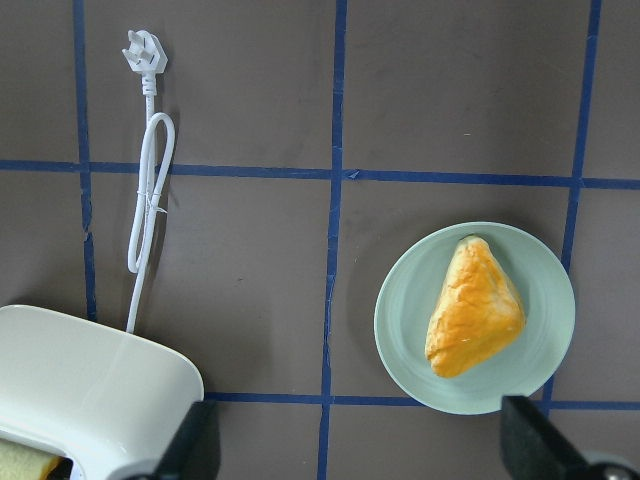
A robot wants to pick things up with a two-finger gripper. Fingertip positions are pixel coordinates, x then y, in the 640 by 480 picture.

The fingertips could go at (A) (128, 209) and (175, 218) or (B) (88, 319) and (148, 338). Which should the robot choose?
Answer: A

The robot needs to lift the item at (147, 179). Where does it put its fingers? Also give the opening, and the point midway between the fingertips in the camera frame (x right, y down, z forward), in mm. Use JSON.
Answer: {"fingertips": [[125, 221], [165, 230]], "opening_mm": 40, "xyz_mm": [-178, -11, 456]}

